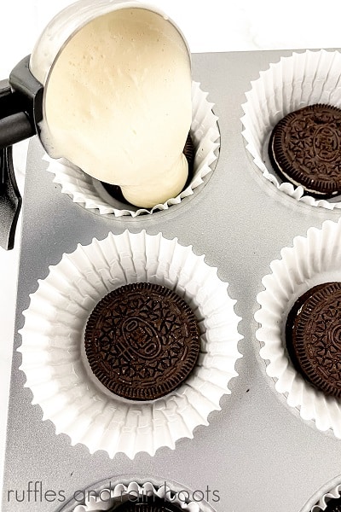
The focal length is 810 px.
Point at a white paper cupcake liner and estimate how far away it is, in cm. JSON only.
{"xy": [69, 360], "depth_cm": 30.0}
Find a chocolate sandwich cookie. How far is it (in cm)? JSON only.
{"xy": [141, 340], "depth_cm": 29.8}
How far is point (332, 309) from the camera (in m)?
0.300
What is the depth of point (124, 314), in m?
0.302
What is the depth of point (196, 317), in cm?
30.8
